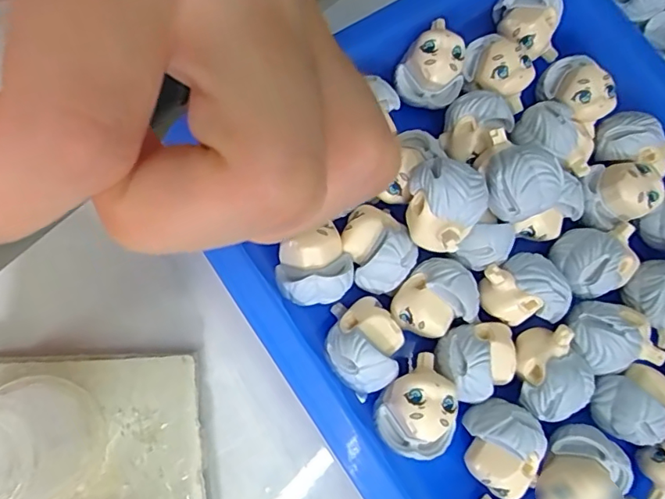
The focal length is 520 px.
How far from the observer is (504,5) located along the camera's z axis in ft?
0.651

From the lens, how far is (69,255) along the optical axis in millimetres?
174

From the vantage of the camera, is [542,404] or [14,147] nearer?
[14,147]

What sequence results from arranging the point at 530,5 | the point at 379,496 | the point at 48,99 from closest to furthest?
the point at 48,99, the point at 379,496, the point at 530,5

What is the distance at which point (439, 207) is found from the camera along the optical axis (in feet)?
0.505

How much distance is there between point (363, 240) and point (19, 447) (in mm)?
106

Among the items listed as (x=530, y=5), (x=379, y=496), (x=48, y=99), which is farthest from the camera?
(x=530, y=5)

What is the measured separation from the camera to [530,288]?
16.7 centimetres

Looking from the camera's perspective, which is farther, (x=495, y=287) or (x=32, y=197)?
(x=495, y=287)

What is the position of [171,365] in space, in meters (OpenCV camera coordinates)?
(-0.050, 0.036, 0.162)

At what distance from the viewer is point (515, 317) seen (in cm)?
17.0

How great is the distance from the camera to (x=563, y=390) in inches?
6.20

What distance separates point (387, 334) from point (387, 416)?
2.5 cm

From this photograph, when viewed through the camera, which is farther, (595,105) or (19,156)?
(595,105)

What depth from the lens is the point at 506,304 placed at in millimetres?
170

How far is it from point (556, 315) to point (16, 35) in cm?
15.9

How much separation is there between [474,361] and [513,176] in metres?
0.057

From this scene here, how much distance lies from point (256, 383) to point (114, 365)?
0.044 m

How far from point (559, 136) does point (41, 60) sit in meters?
0.163

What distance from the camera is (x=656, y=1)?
20.8cm

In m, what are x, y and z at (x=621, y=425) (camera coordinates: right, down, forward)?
(0.089, 0.054, 0.163)

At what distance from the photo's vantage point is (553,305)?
0.546ft

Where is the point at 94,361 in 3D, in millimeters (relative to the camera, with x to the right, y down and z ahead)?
(-72, 34, 159)
